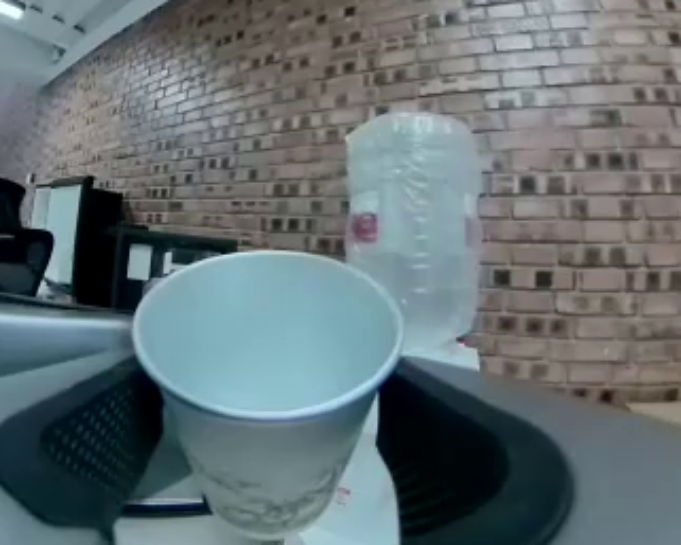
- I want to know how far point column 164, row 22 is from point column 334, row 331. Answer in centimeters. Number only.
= 203.5
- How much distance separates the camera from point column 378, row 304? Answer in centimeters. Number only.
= 9.6
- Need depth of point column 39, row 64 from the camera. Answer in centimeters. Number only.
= 178.4
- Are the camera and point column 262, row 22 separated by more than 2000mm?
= No
